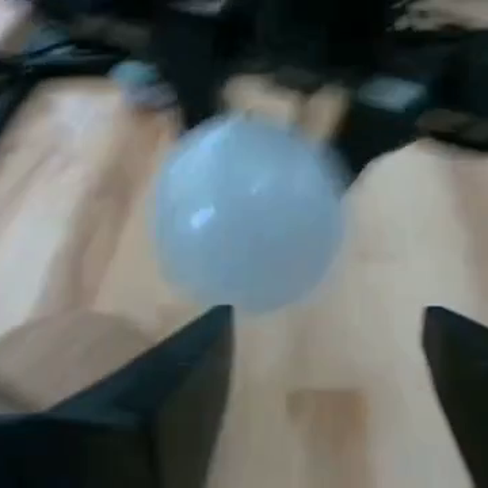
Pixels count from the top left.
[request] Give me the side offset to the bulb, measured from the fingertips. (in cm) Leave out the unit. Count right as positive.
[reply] -2.3
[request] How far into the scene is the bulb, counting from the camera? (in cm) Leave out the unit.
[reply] 13.4
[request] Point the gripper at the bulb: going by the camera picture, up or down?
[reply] up
